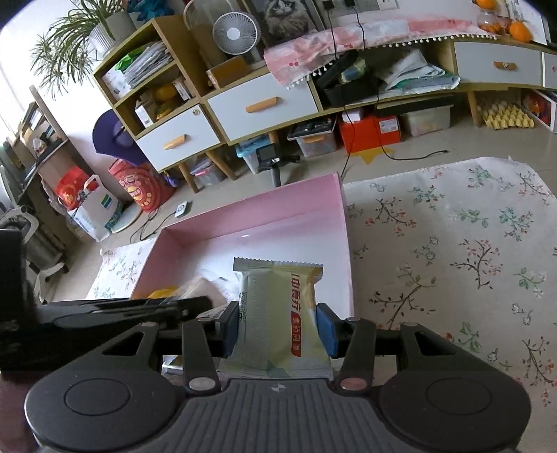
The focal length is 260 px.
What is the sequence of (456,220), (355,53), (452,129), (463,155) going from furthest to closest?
1. (452,129)
2. (463,155)
3. (355,53)
4. (456,220)

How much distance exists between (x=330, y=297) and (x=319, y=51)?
0.805 metres

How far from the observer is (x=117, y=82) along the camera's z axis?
2.458ft

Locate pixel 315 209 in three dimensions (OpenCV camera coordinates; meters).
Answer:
(0.040, -0.042, 0.287)

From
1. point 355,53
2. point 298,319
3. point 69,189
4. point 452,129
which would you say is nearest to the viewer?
point 298,319

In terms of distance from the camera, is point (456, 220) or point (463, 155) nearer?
point (456, 220)

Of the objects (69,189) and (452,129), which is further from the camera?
(69,189)

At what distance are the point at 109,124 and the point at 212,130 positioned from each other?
0.573 m

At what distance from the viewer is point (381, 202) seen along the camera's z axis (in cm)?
27.2

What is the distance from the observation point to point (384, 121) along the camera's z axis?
805 millimetres

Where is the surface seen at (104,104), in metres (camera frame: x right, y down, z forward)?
(-0.972, -0.788, 1.023)

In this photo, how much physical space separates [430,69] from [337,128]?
1.495 ft

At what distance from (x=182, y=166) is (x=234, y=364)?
1.139 m

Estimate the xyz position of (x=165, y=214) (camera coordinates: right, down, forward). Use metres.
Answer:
(-0.577, -0.161, 1.207)

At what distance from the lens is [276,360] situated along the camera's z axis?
0.378 feet

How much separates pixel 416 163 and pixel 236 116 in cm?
66.1

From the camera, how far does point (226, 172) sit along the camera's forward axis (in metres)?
1.102

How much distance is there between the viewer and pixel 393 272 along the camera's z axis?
0.214m

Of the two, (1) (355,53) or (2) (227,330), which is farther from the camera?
(1) (355,53)

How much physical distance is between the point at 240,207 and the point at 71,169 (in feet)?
5.142

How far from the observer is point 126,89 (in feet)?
2.555

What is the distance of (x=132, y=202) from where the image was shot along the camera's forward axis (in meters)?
1.537

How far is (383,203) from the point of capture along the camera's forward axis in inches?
10.61
